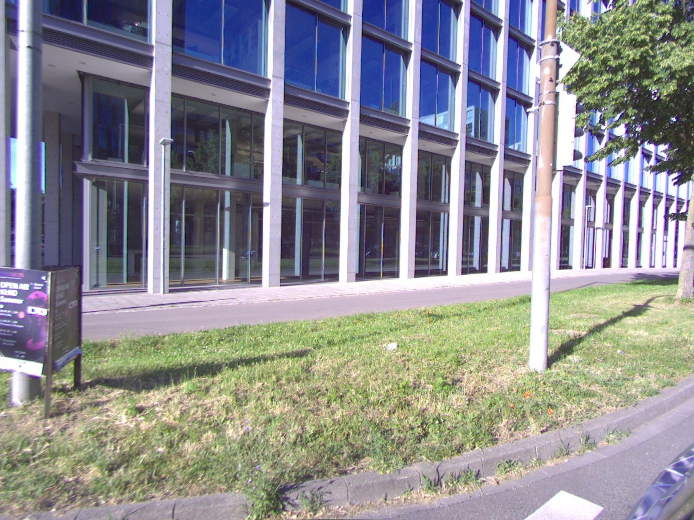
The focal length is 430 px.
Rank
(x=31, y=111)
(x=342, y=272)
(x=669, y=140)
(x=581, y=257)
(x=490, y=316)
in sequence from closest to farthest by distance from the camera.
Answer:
1. (x=31, y=111)
2. (x=490, y=316)
3. (x=669, y=140)
4. (x=342, y=272)
5. (x=581, y=257)

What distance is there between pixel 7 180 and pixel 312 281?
10985 millimetres

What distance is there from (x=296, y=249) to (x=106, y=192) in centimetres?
918

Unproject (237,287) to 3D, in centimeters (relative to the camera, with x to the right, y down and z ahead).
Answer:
(-392, 92, 1523)

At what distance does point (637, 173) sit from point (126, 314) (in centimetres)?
4403

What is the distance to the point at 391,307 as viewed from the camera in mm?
11890

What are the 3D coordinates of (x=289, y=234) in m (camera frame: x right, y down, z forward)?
(-2.52, -1.07, 18.55)

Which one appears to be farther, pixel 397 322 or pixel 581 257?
pixel 581 257

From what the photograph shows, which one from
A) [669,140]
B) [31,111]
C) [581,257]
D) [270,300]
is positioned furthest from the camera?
[581,257]

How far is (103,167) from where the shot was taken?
45.4ft

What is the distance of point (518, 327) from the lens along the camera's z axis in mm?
7153

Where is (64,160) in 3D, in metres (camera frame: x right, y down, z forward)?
(-14.26, -4.85, 21.26)

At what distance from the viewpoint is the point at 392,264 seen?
31.0 meters

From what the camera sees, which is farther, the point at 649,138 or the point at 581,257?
the point at 581,257

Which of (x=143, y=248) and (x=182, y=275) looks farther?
(x=182, y=275)

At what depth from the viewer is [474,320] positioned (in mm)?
8559

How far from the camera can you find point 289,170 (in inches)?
1153

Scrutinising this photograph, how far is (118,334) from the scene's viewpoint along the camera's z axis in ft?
24.1

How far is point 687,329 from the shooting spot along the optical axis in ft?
25.0

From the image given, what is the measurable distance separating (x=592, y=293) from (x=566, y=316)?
336 inches

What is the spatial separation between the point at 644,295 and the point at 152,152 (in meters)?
16.0

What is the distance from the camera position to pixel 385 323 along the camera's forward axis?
8672mm

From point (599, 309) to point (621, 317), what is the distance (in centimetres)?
174
